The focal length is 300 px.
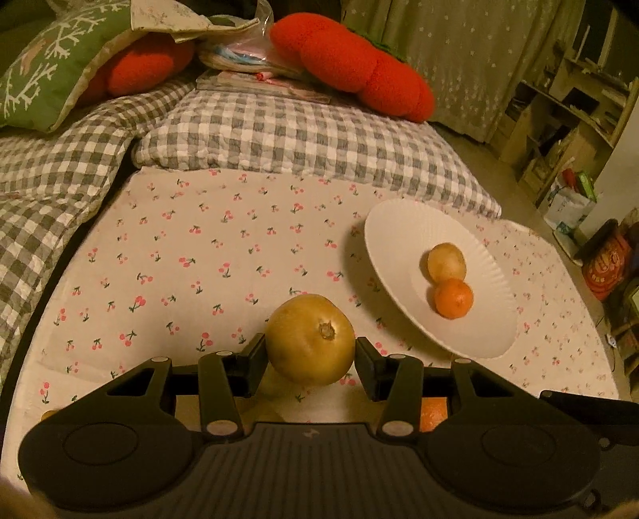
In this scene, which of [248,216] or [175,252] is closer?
[175,252]

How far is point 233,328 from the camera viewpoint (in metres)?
0.242

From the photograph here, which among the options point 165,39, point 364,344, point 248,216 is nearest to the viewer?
point 364,344

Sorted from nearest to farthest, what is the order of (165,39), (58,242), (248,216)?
(58,242) < (248,216) < (165,39)

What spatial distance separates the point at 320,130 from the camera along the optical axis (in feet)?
1.269

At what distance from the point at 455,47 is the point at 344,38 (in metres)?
1.751

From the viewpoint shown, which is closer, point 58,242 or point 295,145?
point 58,242

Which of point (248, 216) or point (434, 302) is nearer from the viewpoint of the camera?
point (434, 302)

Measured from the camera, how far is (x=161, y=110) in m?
0.418

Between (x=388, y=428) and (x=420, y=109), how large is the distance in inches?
22.90

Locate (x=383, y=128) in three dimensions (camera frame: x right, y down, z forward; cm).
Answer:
(11.7, -23.1, 42.5)

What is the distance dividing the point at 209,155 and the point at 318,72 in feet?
0.759

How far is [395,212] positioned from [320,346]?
0.230 metres

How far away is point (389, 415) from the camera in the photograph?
0.066m

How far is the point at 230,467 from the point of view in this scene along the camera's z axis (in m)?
0.047

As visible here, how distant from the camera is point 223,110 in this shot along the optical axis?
0.362 m

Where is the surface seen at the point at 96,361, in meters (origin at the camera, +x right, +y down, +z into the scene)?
(-0.177, 0.072, 0.192)

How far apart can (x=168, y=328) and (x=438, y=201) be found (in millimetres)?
419

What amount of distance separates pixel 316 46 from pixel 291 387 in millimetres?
480

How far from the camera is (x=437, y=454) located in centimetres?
4.8

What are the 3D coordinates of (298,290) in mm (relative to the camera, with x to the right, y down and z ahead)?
(-11, 16, 279)

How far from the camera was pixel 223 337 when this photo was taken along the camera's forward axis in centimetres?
23.5

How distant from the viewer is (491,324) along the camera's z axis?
27.7 cm
